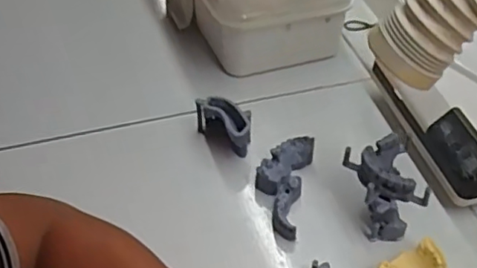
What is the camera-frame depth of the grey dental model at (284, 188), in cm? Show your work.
Edge pixels: (305, 136), (284, 239)
Physical size parallel to the image plane ≈ 9.8 cm
Size in pixels = √((305 − 284)² + (239 − 136)²) = 105 px
Focal length ≈ 590 px
Depth = focal length × physical size / size in pixels = 590 × 9.8 / 105 = 55.1 cm
